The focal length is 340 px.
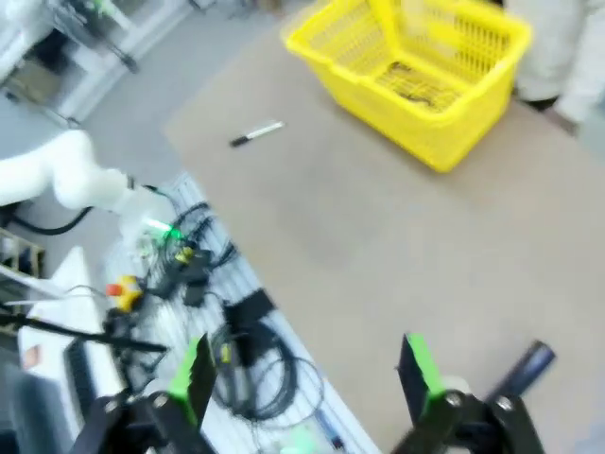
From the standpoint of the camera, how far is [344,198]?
60.0 cm

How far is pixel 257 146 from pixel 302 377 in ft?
1.657

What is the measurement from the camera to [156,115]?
2.713m

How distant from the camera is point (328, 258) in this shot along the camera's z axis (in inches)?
22.47

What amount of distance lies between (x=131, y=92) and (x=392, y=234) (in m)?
3.657

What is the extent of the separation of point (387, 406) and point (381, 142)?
0.453m

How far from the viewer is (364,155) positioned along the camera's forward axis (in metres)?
0.616

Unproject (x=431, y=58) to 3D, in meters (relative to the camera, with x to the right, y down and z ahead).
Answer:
(0.262, -0.358, 0.593)

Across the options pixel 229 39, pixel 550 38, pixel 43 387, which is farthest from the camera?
pixel 229 39

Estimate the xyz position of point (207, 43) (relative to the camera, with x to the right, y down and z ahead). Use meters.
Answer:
(-0.917, -1.866, 2.895)

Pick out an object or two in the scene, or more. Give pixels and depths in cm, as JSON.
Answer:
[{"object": "basket", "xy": [416, 66], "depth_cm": 63.6}]

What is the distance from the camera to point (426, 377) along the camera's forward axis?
11.1cm

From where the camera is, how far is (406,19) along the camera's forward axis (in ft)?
1.828

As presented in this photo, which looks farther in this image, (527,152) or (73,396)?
(73,396)

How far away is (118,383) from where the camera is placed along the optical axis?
770 mm

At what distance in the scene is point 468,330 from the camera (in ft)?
1.432

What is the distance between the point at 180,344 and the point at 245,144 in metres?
0.523

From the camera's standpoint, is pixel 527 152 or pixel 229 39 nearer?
pixel 527 152
